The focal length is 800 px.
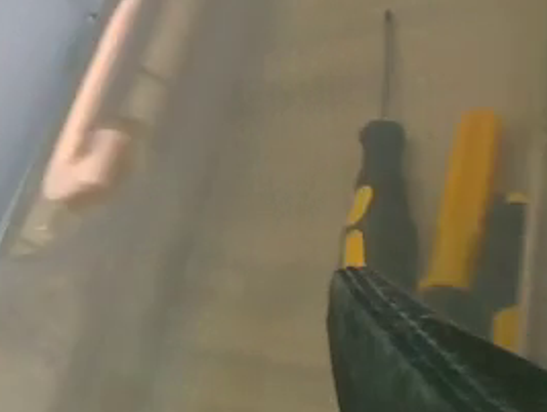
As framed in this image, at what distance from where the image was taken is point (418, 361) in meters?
0.099

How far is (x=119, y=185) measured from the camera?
403mm

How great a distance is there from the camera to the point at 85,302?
388 mm

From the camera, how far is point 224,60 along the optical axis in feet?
1.391

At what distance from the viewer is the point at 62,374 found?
1.238ft

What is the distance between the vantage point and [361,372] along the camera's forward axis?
0.414 ft

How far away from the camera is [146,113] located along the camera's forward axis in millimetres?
415

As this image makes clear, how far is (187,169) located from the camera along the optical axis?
403mm

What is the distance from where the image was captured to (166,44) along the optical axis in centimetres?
42.9
